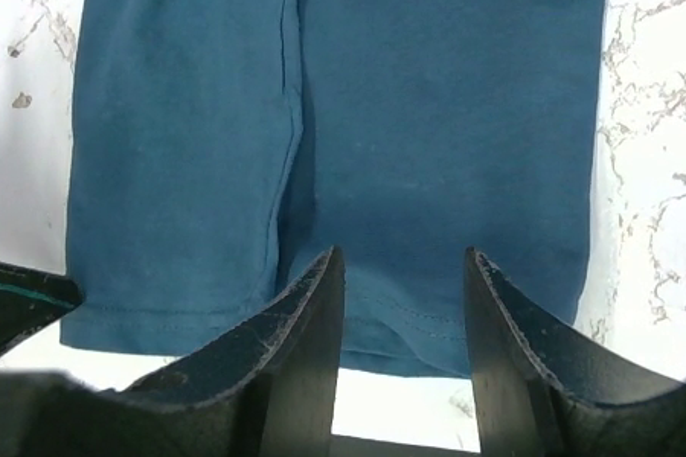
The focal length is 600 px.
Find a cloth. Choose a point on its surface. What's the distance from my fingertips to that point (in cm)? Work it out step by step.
Where the fingertips would meet: pixel (402, 267), depth ≈ 14.9 cm
Cloth: pixel (343, 26), depth ≈ 24.6 cm
Forward = object depth - fingertip depth = 24.6 - 14.9 = 9.7 cm
Right of the fingertips ≈ -2.6 cm
Down from the fingertips ≈ -8.6 cm
Straight-line distance = √(forward² + right² + down²) = √(9.7² + (-2.6)² + (-8.6)²) = 13.2 cm
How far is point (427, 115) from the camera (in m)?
0.238
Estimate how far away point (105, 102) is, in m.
0.258
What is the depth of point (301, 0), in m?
0.250
